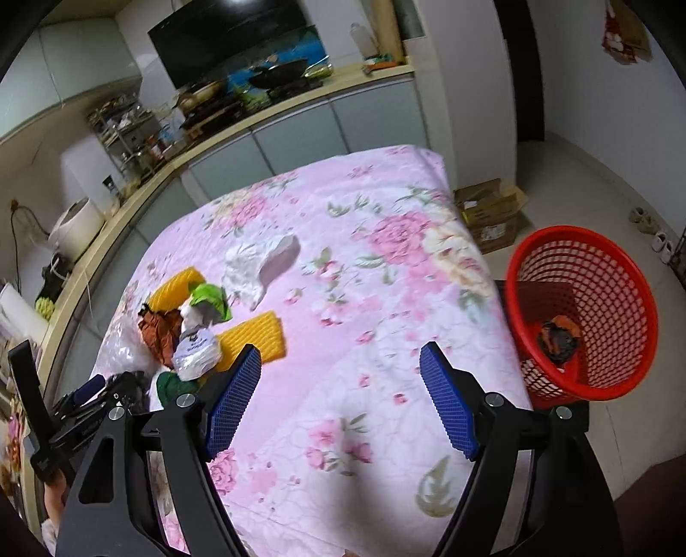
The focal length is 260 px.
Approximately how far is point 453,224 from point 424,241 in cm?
4.4

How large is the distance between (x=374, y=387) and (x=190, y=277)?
0.816ft

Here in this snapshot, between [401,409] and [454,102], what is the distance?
970mm

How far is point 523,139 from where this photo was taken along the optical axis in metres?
1.556

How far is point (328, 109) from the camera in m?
0.936

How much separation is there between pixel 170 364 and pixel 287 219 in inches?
10.22

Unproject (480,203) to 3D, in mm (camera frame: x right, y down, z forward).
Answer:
(566, -315, 925)

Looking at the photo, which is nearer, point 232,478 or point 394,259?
point 232,478

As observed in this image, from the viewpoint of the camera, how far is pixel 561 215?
99.6 centimetres

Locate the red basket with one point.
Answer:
(594, 381)

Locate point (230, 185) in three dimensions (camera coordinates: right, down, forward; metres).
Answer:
(-0.530, -0.460, 1.133)

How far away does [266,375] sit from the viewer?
223 mm

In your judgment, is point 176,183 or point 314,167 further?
point 176,183

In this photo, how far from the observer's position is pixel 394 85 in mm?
868

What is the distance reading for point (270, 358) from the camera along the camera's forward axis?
0.229m

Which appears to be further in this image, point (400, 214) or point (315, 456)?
point (400, 214)

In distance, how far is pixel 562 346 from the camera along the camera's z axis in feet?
0.814

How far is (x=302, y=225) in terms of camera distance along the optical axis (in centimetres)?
35.5

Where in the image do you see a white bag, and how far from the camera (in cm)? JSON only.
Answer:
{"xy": [262, 266], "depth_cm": 28.7}
